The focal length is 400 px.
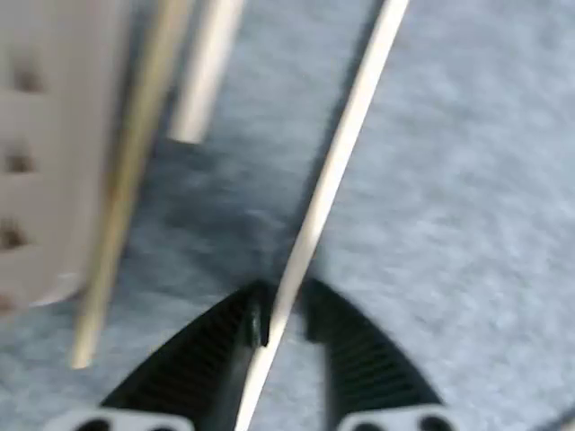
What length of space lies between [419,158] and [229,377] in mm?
71

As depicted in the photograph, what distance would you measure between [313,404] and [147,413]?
5.8 cm

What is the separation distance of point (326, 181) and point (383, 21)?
1.61 inches

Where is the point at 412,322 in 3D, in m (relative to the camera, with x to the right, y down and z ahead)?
(0.033, 0.031, 0.116)

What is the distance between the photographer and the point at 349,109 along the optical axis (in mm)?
103

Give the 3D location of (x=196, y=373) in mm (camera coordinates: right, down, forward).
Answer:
(-22, 34, 87)

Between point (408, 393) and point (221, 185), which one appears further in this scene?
point (221, 185)

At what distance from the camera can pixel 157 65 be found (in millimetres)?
100

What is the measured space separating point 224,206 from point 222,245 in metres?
0.011

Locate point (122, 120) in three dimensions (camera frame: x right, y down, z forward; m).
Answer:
(-0.044, -0.024, 0.103)

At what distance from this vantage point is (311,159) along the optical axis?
4.16 inches

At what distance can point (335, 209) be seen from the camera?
10.8 centimetres

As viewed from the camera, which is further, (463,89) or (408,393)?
(463,89)

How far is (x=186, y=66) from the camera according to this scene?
10.0 centimetres

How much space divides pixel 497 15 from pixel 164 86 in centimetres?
8.4

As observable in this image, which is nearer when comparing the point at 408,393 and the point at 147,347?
the point at 408,393

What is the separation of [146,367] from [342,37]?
0.089m

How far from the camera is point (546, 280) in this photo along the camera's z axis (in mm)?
114

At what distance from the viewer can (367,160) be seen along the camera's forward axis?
10.6cm

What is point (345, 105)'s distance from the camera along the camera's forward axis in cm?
10.3

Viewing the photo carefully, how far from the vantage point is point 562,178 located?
4.27 inches
